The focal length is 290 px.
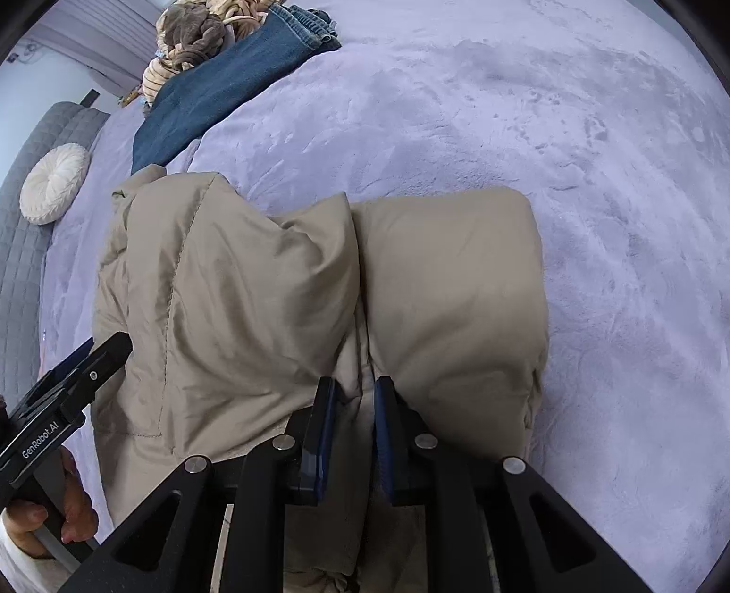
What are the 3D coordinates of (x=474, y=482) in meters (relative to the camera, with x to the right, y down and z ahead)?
(0.029, 0.047, 0.060)

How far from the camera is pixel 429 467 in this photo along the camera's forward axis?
65 mm

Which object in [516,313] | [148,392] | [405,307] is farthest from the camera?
[148,392]

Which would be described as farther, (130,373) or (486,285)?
(130,373)

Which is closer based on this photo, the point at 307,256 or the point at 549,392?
the point at 307,256

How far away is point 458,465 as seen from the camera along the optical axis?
0.062 metres

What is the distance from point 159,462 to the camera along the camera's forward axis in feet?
0.358

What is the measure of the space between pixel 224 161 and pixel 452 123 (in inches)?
10.19

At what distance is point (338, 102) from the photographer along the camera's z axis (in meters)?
0.239

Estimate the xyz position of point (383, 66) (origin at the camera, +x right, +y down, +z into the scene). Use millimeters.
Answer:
(21, -236, 229)

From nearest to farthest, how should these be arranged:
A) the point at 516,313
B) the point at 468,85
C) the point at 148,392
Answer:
the point at 516,313
the point at 148,392
the point at 468,85

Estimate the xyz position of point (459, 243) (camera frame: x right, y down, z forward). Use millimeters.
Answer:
(29, -16, 84)

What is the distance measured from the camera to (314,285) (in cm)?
10.2

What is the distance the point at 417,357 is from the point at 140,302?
141mm

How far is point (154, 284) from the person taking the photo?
4.63 inches

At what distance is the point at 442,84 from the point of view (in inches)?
7.81

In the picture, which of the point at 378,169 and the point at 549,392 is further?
the point at 378,169

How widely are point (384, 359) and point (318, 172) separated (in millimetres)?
179

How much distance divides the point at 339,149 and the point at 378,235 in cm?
15.0

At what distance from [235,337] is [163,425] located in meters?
0.069

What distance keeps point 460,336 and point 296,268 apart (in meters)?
0.060

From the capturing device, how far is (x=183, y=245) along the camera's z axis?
4.76 inches

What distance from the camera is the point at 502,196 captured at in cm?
8.2
